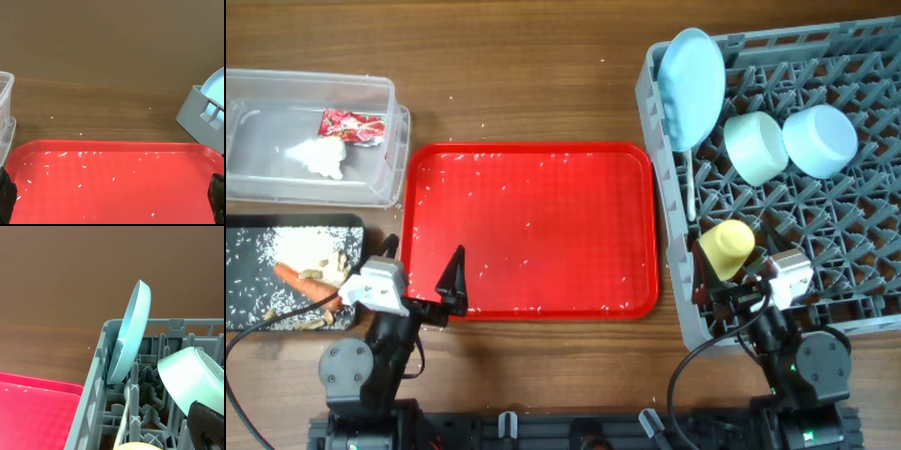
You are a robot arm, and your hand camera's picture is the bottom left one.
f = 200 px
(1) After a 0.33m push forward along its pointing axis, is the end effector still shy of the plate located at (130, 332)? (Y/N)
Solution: N.
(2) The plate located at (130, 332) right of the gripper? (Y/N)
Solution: Y.
